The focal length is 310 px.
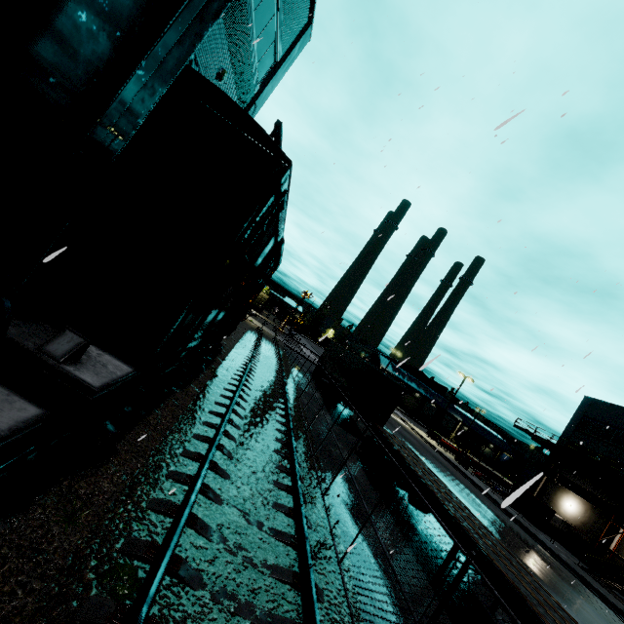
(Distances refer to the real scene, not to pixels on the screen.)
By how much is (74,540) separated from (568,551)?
128ft

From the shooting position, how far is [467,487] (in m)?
25.7

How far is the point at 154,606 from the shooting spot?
3166 millimetres

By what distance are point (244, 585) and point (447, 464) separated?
32.6 metres

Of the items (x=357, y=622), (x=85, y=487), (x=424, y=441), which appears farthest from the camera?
(x=424, y=441)

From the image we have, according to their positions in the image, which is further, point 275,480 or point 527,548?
point 527,548

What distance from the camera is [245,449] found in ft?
24.2

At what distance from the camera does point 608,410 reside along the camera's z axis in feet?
111

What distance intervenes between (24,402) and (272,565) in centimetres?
413

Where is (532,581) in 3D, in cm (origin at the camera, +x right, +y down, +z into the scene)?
(536, 655, 758)

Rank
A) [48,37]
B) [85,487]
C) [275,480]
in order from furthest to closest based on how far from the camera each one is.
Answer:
[275,480] > [85,487] > [48,37]

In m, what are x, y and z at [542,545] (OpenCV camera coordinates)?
(16.13, 16.34, 21.83)

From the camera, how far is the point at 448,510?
8812 millimetres

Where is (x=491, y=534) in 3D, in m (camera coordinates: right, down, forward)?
(5.36, 6.63, 9.29)

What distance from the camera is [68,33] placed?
0.93m

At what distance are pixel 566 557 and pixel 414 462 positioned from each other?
2104cm

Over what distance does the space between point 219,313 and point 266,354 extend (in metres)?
15.6

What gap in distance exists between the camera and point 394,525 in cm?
995

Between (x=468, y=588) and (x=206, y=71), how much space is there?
58.4 ft

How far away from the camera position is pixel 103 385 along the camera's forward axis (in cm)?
327

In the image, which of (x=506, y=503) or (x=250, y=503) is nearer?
(x=506, y=503)

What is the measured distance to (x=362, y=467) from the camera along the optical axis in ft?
44.1

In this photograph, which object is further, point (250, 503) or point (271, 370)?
point (271, 370)
